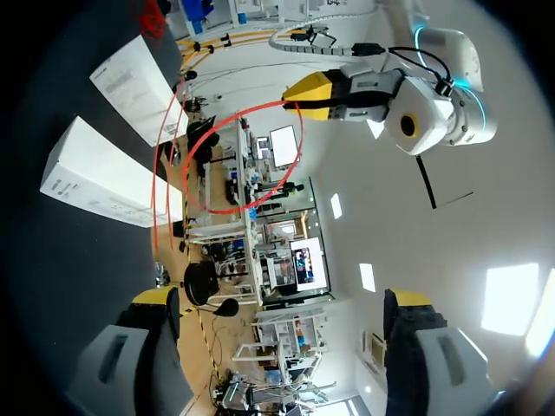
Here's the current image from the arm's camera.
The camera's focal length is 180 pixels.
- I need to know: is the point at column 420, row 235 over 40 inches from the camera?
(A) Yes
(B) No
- A
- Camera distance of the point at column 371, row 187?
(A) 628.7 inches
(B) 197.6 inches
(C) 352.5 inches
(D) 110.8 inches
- D
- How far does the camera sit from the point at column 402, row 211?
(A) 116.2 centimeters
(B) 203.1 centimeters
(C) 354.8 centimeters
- B
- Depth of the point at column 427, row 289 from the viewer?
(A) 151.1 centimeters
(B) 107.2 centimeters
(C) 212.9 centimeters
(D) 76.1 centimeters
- A
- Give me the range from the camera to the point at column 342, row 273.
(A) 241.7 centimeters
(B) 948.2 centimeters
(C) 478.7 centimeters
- C
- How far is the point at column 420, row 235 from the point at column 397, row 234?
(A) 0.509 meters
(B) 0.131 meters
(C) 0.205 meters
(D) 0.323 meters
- A
